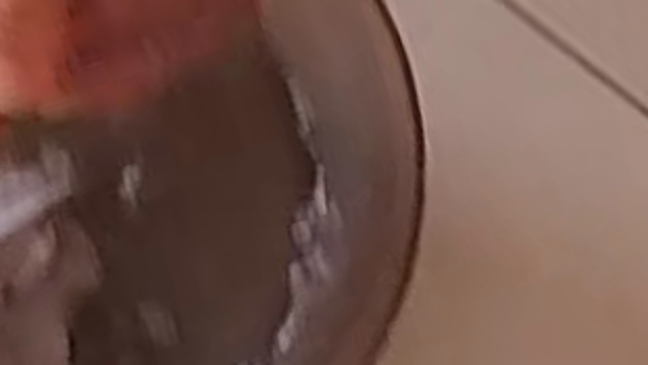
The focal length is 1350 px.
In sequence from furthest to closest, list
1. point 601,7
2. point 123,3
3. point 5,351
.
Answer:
1. point 601,7
2. point 5,351
3. point 123,3

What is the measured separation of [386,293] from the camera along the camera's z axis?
413 millimetres

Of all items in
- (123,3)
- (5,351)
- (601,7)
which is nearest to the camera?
(123,3)

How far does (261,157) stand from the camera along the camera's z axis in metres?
0.472

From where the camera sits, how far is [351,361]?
1.337ft

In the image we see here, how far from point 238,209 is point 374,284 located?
0.074m

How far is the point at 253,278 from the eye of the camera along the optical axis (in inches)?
18.43

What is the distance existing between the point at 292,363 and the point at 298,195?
75mm

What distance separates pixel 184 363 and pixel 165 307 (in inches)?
0.80

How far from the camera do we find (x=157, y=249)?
0.461m

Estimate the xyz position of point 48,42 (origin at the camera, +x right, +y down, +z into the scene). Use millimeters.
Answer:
(-67, -34, 328)

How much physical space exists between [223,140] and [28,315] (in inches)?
3.58

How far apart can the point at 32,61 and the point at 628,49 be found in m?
0.378

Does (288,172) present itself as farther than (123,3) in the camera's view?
Yes

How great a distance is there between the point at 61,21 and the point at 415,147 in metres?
0.142

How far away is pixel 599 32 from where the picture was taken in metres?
0.636

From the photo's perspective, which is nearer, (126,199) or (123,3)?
(123,3)

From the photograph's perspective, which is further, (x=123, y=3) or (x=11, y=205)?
(x=11, y=205)

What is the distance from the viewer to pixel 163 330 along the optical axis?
456 millimetres

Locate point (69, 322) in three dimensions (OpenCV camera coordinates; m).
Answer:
(-0.086, 0.047, 0.449)

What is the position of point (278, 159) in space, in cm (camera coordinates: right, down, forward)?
(-1.6, -0.8, 47.4)

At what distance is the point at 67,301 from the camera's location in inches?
17.70

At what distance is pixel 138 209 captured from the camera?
461 millimetres
